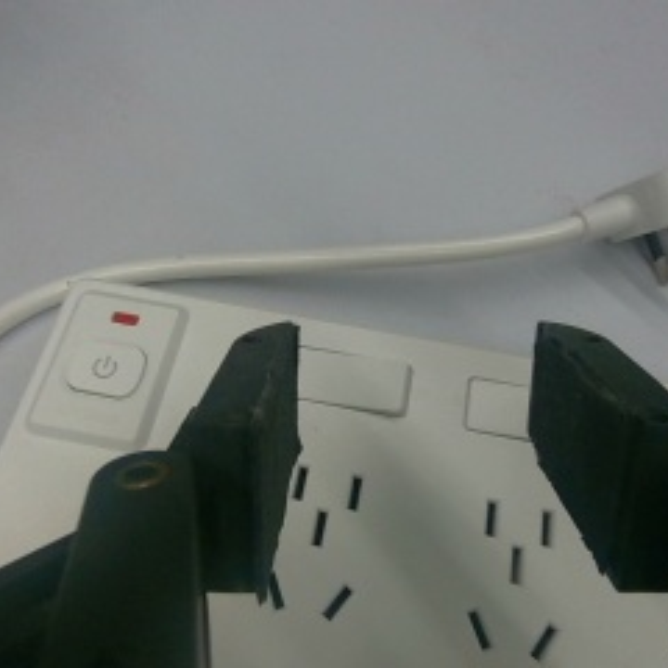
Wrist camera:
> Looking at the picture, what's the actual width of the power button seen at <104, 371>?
A grasp on the power button seen at <104, 371> requires a jaw opening of about 1.8 centimetres.
